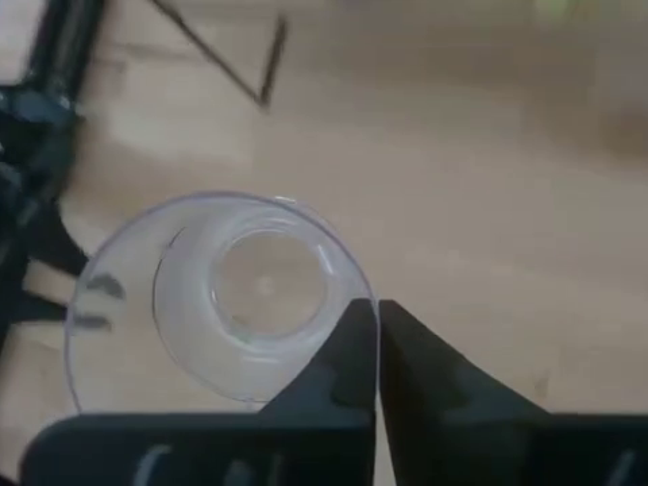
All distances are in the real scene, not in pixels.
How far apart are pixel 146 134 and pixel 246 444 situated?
1.592ft

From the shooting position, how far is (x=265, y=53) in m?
0.430

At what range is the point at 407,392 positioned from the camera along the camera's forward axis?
7.8 centimetres

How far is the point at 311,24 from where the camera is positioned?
0.417 meters

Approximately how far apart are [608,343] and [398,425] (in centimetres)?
28.2

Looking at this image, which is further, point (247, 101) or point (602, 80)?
point (247, 101)

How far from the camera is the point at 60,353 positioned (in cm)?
46.9

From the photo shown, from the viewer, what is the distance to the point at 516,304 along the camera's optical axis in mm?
320

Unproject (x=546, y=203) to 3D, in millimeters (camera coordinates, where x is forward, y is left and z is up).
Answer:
(324, -167, 30)

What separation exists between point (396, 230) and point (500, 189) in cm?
8.7

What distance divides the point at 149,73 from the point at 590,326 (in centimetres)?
48.0

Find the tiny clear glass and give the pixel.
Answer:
[224,305]

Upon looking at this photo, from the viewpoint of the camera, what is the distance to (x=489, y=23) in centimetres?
36.0

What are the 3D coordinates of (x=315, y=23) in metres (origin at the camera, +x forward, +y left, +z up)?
(0.416, 0.008, 0.208)

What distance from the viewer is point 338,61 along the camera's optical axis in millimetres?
402

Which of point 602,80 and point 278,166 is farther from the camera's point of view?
point 278,166

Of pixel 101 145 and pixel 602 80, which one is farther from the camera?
pixel 101 145

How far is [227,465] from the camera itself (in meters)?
0.036
